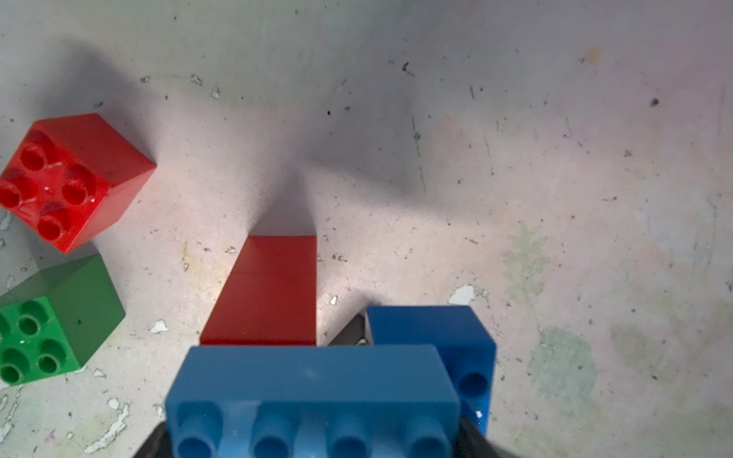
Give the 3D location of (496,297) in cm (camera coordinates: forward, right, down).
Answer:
(18.9, 5.6, 2.8)

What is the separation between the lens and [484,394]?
9.9 cm

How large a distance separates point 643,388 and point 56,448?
29.4 centimetres

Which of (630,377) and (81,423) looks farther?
(630,377)

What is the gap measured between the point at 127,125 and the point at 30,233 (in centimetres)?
6.5

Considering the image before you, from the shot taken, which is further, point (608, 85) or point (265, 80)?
point (608, 85)

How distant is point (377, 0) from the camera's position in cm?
14.4

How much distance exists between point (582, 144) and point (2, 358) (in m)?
0.232

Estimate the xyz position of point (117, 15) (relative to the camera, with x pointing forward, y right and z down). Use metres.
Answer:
(0.131, -0.092, -0.074)

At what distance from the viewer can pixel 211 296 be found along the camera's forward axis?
17.1 cm

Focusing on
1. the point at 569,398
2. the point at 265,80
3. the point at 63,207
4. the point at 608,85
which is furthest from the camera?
the point at 569,398

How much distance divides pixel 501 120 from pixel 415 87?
37 millimetres

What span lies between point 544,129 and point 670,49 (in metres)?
0.051

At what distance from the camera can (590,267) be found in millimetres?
191

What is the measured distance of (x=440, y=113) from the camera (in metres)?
0.160

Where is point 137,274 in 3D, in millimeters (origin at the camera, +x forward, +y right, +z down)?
(162, -102, 19)

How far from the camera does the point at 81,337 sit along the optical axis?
0.137 meters

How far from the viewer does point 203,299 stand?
171 millimetres

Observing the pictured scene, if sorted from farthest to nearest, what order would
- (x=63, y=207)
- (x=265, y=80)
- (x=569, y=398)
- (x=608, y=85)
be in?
(x=569, y=398) > (x=608, y=85) > (x=265, y=80) > (x=63, y=207)

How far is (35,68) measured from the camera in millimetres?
131

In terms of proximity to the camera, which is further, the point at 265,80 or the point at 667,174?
the point at 667,174

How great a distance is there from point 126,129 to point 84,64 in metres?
0.027

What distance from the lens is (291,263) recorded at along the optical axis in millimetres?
141
